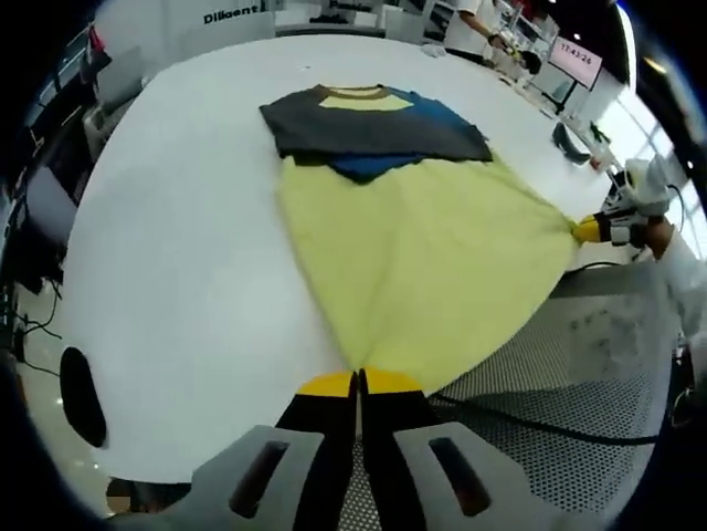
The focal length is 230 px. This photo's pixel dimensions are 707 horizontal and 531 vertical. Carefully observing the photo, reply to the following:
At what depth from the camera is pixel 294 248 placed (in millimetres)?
183

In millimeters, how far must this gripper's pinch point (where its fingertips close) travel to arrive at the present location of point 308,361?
43

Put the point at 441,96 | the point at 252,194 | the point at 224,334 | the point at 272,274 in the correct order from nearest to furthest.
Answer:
the point at 224,334
the point at 272,274
the point at 252,194
the point at 441,96

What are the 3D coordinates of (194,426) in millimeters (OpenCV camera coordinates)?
(-120, 118, 109)

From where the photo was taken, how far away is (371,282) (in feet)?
0.593

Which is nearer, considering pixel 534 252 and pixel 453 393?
pixel 453 393

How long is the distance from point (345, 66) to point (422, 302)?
1.773 feet

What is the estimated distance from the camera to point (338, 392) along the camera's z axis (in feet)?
0.283

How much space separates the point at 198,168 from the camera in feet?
0.672

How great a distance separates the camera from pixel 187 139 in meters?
0.225

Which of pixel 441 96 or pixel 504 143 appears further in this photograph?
pixel 441 96

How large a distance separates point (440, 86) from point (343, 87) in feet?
0.949

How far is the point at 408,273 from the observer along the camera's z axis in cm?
18.9

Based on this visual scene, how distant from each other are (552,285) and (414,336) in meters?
0.207

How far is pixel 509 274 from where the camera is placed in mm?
209

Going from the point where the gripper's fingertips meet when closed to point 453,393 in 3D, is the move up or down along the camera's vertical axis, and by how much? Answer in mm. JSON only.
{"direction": "down", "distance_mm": 48}

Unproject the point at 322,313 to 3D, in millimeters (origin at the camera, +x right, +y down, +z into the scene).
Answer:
(-26, 35, 165)

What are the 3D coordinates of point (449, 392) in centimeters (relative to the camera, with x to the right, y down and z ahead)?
(7.0, 9.7, 15.1)

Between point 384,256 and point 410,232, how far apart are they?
0.119ft

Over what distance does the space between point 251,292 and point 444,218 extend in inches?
7.51

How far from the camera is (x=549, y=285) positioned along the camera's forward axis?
0.705 feet

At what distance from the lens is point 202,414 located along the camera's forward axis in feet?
0.378

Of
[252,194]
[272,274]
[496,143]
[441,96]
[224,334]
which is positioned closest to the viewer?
[224,334]

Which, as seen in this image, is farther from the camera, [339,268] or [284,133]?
[284,133]

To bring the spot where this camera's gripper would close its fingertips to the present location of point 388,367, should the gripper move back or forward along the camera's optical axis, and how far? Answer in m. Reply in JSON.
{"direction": "forward", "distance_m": 0.031}

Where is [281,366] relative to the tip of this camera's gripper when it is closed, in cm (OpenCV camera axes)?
(-5.0, 1.9, 2.0)

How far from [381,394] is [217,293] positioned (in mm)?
142
